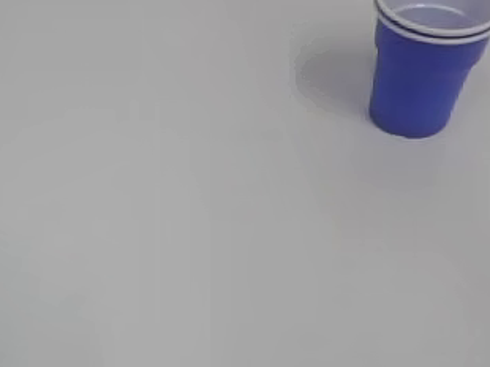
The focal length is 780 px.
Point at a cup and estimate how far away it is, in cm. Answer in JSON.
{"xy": [440, 11], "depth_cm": 48.2}
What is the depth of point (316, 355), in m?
0.402
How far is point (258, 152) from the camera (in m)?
0.498
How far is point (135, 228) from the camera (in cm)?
46.3
